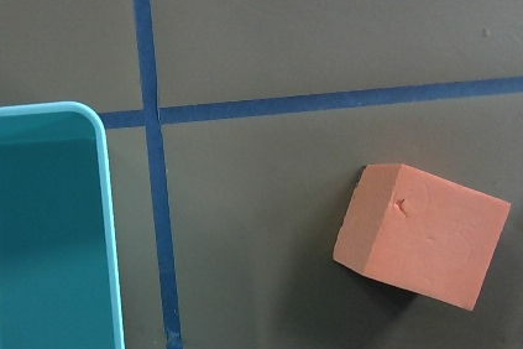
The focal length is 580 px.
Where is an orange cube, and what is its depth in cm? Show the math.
Location: (419, 233)
Endpoints: (349, 207), (490, 258)
Size in the image = √((490 - 349)² + (258 - 207)²) = 150 px
Actual size ≈ 7.9 cm
Depth = focal length × actual size / size in the image = 580 × 7.9 / 150 = 30.5 cm
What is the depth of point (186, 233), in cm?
34.8
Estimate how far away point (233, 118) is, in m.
0.34
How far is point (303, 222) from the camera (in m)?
0.35
